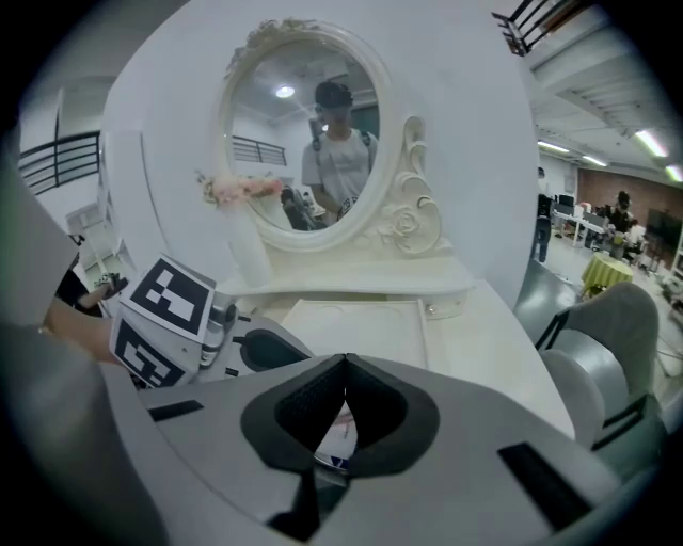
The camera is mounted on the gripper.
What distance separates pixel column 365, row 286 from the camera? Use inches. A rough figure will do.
About 13 in

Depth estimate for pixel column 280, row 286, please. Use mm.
About 398 mm

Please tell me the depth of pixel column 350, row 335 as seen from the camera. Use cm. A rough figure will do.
About 24 cm

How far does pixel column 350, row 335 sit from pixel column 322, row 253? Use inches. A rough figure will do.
About 10 in

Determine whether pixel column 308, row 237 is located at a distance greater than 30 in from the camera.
No

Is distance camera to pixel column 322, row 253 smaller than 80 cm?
Yes

